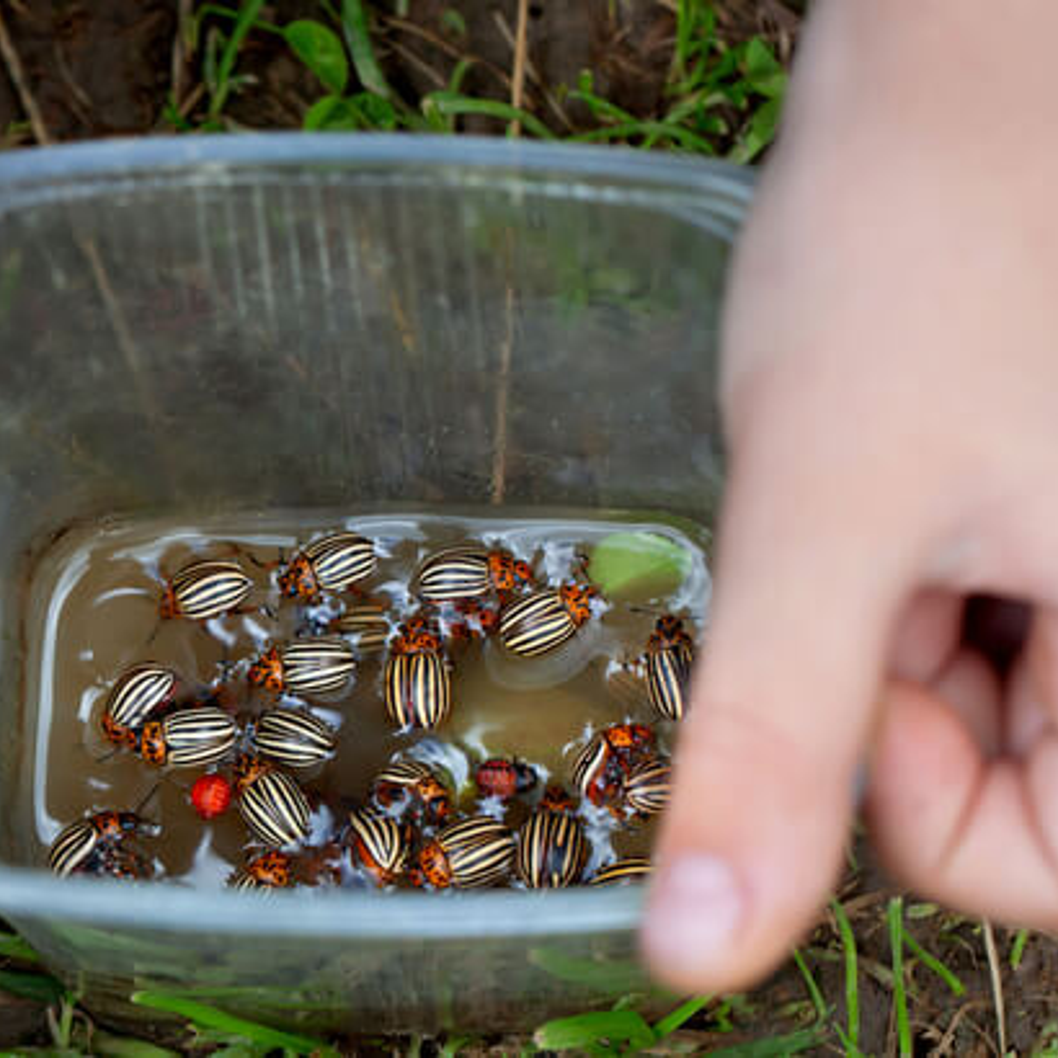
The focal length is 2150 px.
Give me the depth of the plastic container rim located at [249, 907].
Answer: Roughly 25.5 centimeters.
depth from camera for pixel [1005, 145]
Answer: Roughly 24.6 centimeters.
Tell me the distance between the camera and pixel [1048, 264].
Answer: Roughly 24.2 centimeters.
